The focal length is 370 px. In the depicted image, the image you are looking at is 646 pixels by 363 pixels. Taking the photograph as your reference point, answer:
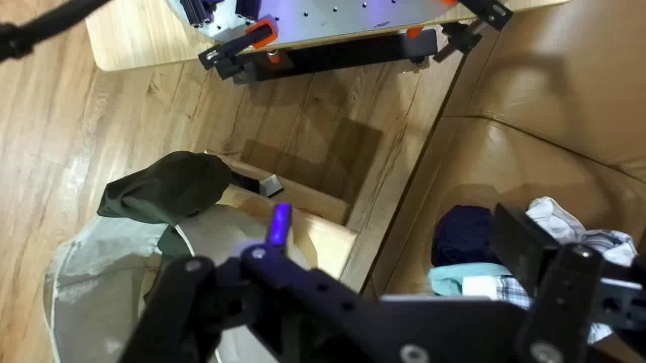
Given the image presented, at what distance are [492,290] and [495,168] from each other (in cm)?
30.0

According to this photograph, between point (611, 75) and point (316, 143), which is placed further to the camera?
point (316, 143)

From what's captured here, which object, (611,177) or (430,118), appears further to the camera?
(430,118)

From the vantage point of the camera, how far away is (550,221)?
0.830 meters

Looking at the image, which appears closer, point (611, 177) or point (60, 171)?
point (611, 177)

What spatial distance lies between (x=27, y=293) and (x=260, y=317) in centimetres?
160.5

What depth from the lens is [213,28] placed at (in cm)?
50.6

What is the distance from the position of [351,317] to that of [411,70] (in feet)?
4.270

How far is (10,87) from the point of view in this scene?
1151 millimetres

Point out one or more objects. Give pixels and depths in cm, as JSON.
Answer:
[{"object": "laundry bag", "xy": [101, 283], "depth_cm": 68.4}, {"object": "black cloth", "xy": [168, 187], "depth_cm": 60.8}]

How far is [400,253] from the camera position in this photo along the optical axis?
107.4 cm

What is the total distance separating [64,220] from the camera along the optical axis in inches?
48.28

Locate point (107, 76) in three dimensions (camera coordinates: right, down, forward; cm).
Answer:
(-67.7, -32.9, 114.7)

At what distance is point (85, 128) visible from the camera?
3.879 ft

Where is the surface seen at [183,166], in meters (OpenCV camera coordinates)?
(-0.257, -0.029, 0.666)

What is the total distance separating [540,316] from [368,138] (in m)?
1.256

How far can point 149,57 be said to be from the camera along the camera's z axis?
0.540m

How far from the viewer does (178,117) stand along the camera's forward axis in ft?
4.211
